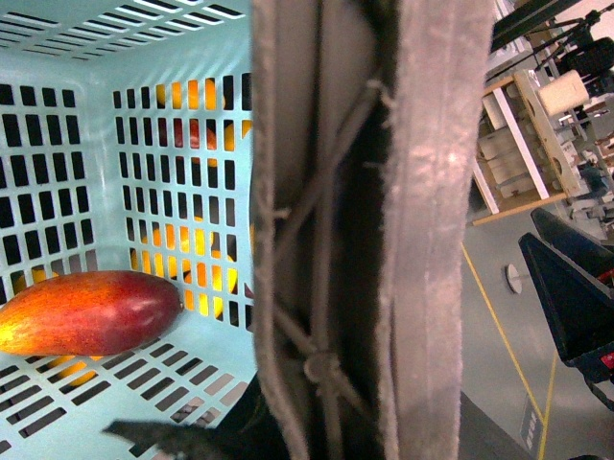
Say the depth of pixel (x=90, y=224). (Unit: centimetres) Close to 31.9 centimetres.
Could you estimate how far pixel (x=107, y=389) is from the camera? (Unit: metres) I'd estimate 0.253 metres.
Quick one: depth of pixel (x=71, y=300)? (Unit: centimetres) Pixel (x=71, y=300) sits about 25.6 centimetres away.
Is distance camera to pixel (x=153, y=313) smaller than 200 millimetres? no
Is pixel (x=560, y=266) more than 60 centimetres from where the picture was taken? no
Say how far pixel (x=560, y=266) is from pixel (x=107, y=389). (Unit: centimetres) About 30.4 centimetres, straight-line.
